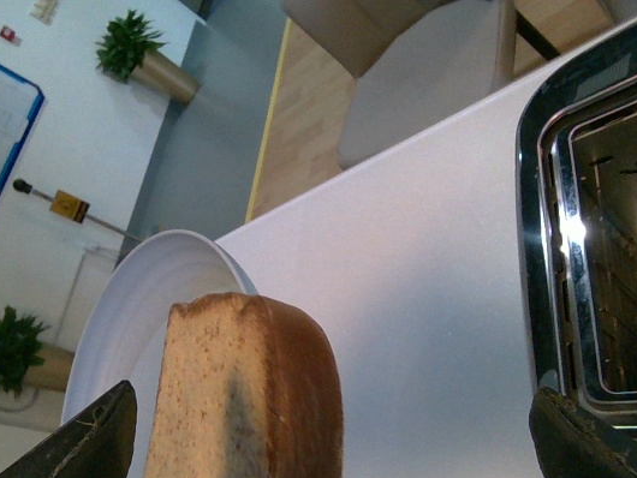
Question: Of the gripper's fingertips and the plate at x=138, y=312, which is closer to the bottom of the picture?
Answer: The gripper's fingertips are closer to the bottom edge than the plate at x=138, y=312.

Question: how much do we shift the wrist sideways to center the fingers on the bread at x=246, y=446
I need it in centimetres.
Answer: Should be 2.0 centimetres left.

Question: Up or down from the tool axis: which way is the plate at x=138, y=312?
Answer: It's down in the gripper's frame.

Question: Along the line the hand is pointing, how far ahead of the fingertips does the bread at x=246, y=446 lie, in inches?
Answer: 0.4 inches more.

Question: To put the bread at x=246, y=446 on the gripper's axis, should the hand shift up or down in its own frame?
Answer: Move the gripper down.

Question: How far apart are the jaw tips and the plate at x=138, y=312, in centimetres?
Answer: About 21.7 centimetres from the plate at x=138, y=312.

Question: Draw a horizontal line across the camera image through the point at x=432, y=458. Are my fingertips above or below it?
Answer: The fingertips appear above the point at x=432, y=458 in the camera image.

